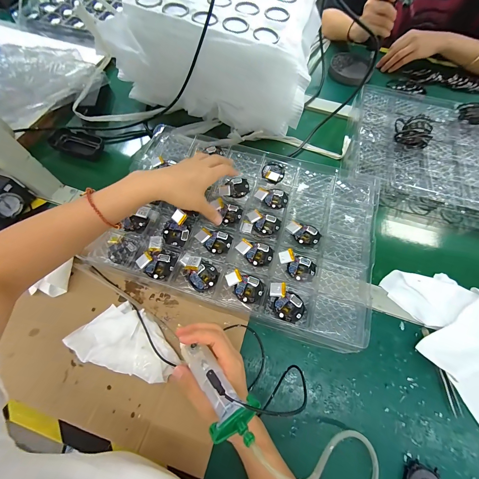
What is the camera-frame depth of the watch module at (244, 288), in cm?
34.5
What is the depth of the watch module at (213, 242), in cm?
37.5
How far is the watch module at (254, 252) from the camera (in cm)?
37.0
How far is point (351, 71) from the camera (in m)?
0.626
